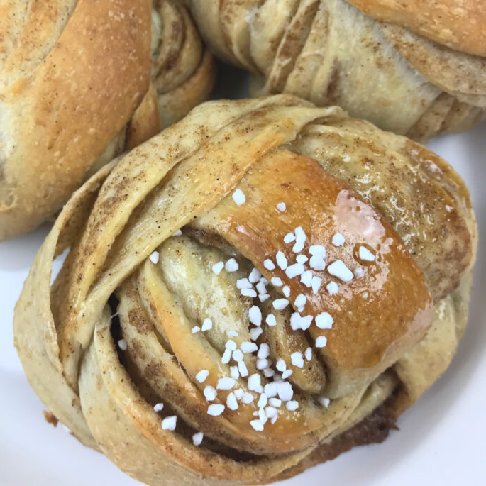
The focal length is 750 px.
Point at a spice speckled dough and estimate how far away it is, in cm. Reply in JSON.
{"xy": [247, 294], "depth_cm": 14.1}
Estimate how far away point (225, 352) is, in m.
0.140
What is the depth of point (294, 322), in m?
0.139
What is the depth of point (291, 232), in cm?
14.0
